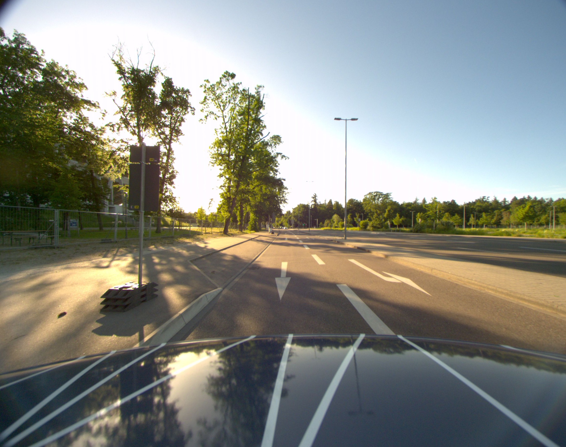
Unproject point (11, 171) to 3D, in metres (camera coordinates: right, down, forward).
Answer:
(-25.16, -4.78, 20.82)

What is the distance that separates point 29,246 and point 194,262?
1069cm

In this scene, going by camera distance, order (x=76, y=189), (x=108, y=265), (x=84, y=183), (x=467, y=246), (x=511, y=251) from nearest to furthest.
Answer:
1. (x=108, y=265)
2. (x=511, y=251)
3. (x=467, y=246)
4. (x=76, y=189)
5. (x=84, y=183)

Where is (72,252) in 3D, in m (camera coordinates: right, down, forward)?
(-10.35, 1.42, 10.84)

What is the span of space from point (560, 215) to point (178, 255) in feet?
304

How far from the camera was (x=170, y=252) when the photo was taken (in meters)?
11.5

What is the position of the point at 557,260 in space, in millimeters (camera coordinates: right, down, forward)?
(11362, 1510, 8287)

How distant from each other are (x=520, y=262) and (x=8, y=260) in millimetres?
19837

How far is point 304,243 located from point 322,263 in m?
10.4

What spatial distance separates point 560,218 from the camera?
5494cm

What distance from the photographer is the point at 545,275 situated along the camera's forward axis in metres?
6.03

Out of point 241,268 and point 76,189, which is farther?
point 76,189

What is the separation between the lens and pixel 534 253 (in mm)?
10132

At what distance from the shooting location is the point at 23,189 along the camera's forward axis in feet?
62.2

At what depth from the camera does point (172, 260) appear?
9.46 m

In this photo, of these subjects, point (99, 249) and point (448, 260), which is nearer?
point (448, 260)

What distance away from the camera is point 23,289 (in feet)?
17.1

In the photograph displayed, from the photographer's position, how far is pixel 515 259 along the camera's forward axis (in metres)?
8.81

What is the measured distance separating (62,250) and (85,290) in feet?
28.5

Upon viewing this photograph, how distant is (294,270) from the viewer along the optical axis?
26.3 feet

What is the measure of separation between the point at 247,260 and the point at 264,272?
286 cm

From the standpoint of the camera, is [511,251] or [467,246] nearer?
[511,251]

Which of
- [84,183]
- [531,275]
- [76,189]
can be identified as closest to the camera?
[531,275]
